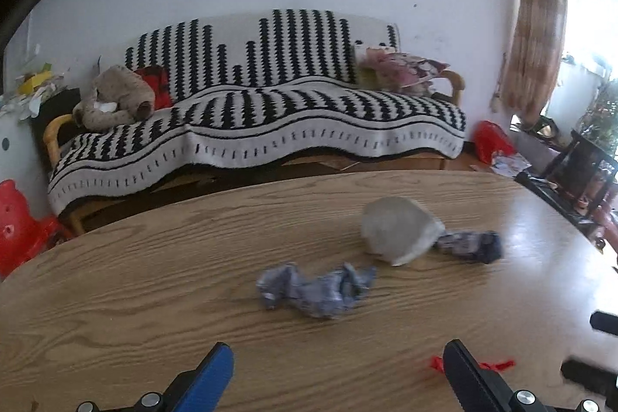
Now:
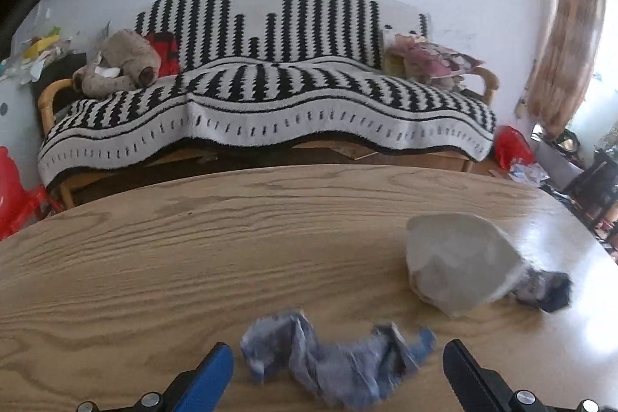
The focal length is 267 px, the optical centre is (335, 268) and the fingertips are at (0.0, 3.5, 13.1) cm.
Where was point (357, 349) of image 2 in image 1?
[325, 275]
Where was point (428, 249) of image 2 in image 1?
[372, 222]
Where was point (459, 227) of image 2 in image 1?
[390, 205]
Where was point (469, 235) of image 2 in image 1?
[396, 209]
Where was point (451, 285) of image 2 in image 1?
[388, 242]
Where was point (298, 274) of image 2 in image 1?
[291, 249]
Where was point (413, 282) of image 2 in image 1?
[367, 246]
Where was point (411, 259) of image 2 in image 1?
[363, 230]
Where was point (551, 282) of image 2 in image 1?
[481, 239]
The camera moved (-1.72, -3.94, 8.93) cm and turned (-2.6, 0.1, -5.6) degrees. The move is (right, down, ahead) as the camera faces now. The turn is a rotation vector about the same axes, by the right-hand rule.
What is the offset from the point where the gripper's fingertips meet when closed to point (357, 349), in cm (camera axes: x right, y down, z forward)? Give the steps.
Same point in image 1: (325, 275)
Lens distortion: small
Corrected for the turn = (325, 275) rotated by (2.6, -0.1, 5.6) degrees = (324, 262)
Disparity in y = 262 − 349 = -87 px
Pixels from centre = 262 − 268 = -6 px
Depth = (focal length × move down − pixels from centre × move ahead) / disparity = (267 × (-3.94) − (-6) × 8.93) / (-87) = (-1051.98 − (-53.58)) / (-87) = -998.4 / (-87) = 11.5 cm
Right of the camera ≈ 1.0 cm
Down from the camera ≈ 3.6 cm
From the fingertips = (right, down, depth) − fingertips = (1.0, 3.6, 11.5) − (0.0, 3.5, 13.1) = (1.0, 0.1, -1.6) cm
Between the fingers? yes
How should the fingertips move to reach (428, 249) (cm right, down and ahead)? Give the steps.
Same point in image 1: (372, 222)
Lens distortion: small
Corrected for the turn = (372, 222) rotated by (2.6, -0.1, 5.6) degrees = (377, 213)
Disparity in x = 377 − 428 = -51 px
Pixels from centre = 377 − 335 = 42 px
Depth = (focal length × move right − pixels from centre × move ahead) / disparity = (267 × (-1.72) − 42 × 8.93) / (-51) = (-459.24 − 375.06) / (-51) = -834.3 / (-51) = 16.4 cm
Right of the camera ≈ 5.9 cm
Down from the camera ≈ -1.3 cm
From the fingertips = (right, down, depth) − fingertips = (5.9, -1.3, 16.4) − (0.0, 3.5, 13.1) = (5.9, -4.8, 3.3) cm
Between the fingers? no
